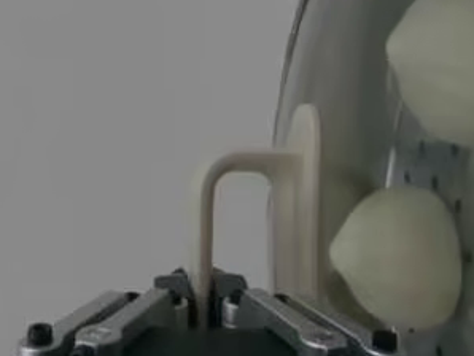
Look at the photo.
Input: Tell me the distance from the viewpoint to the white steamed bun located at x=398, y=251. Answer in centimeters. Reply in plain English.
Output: It's about 25.7 cm away.
